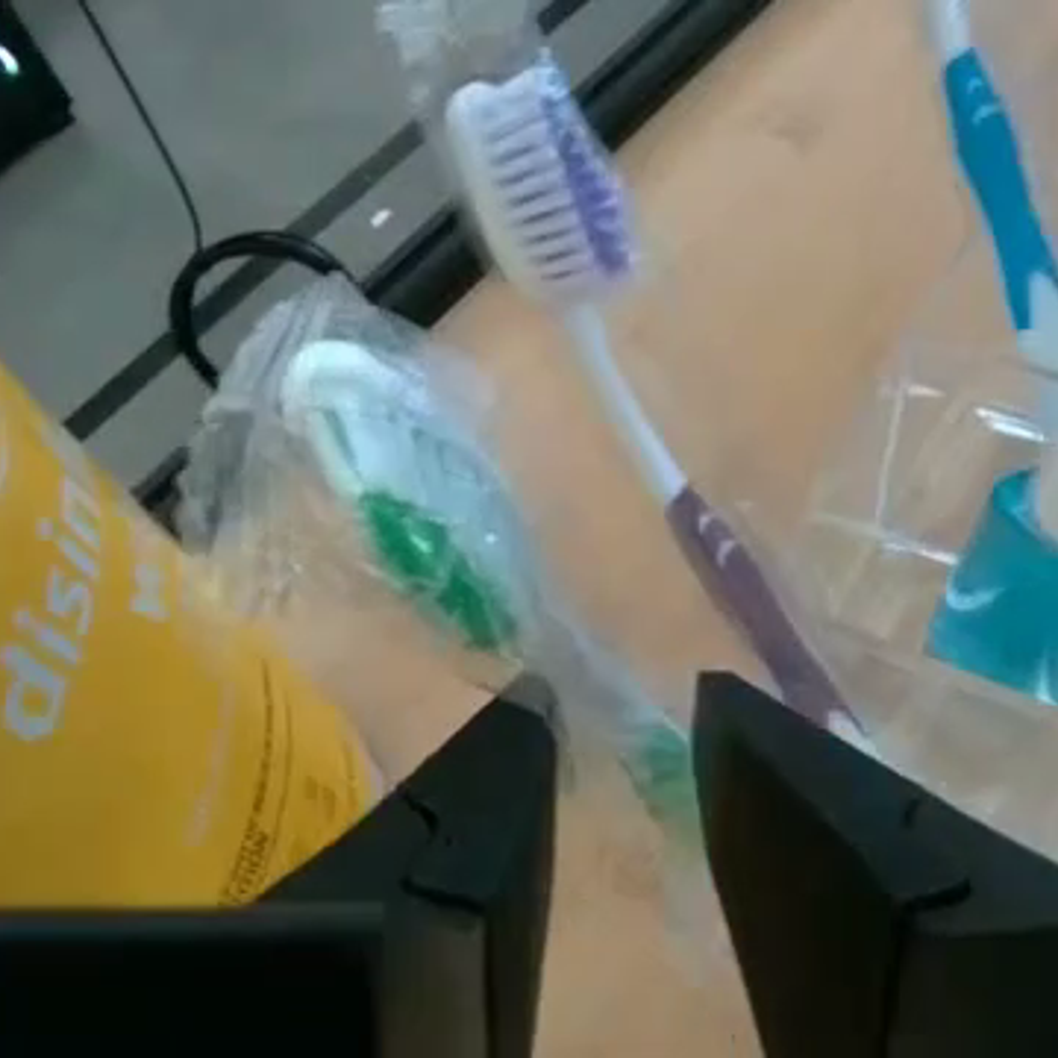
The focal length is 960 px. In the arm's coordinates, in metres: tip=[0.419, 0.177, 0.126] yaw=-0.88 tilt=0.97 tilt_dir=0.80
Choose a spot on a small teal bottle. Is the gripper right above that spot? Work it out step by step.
Small teal bottle: pixel (1041, 574)
Spot straight below the gripper: (670, 944)
Offset right in the picture ≈ 0.076 m
Offset up in the picture ≈ 0.048 m
Picture right, in the arm's axes = (cos(yaw), sin(yaw)) = (cos(-0.88), sin(-0.88)) = (0.637, -0.771)
Picture up, in the arm's axes = (-sin(yaw), cos(yaw)) = (0.771, 0.637)
Move = offset right * picture right + offset up * picture up = 0.076 * (0.637, -0.771) + 0.048 * (0.771, 0.637) = (0.085, -0.028) m
New position = tip + move = (0.419, 0.177) + (0.085, -0.028) = (0.504, 0.149) m
Distance to move = sqrt(0.085^2 + (-0.028)^2) = 0.089 m
Lined up (within 0.02 m)? 0.089 >= 0.02, so no
